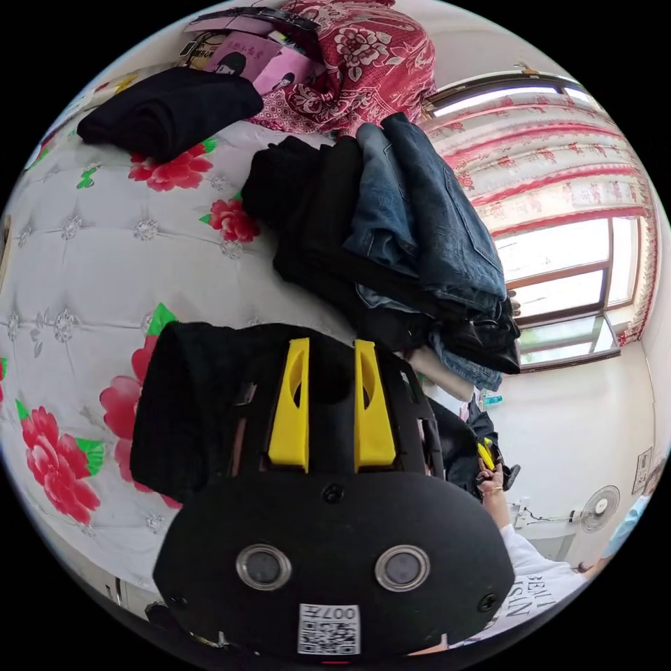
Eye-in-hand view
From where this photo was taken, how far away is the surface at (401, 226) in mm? 193mm
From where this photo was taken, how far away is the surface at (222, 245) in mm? 239mm
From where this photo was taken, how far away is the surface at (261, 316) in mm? 274mm
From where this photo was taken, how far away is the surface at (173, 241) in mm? 187mm
